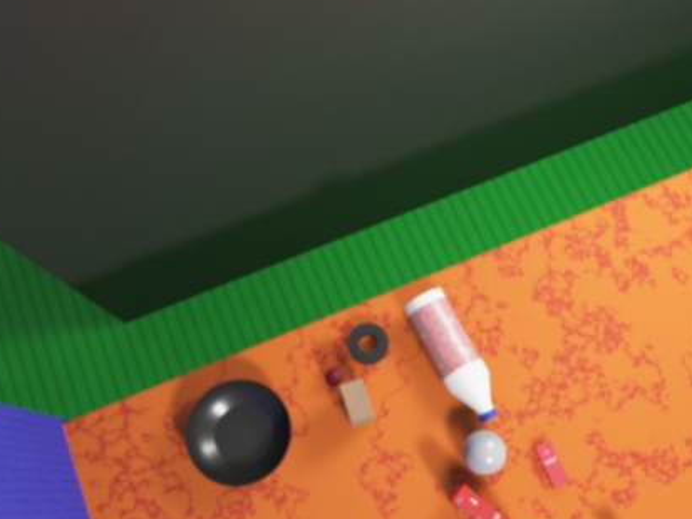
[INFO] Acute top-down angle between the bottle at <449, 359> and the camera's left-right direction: 63 degrees
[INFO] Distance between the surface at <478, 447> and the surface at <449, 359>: 14.0 centimeters
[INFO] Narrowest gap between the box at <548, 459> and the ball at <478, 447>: 5.3 centimeters
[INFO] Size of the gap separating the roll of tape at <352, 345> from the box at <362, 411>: 3.4 centimeters
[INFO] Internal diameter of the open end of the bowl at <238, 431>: 16.1 centimeters
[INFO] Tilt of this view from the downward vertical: 20 degrees
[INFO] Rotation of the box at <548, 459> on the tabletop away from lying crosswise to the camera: 67 degrees
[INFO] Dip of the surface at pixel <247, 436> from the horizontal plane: 0 degrees
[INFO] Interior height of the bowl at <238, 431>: 4.2 centimeters
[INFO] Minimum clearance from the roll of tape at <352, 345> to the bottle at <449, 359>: 4.4 centimeters
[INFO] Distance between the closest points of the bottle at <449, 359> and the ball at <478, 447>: 1.0 centimeters
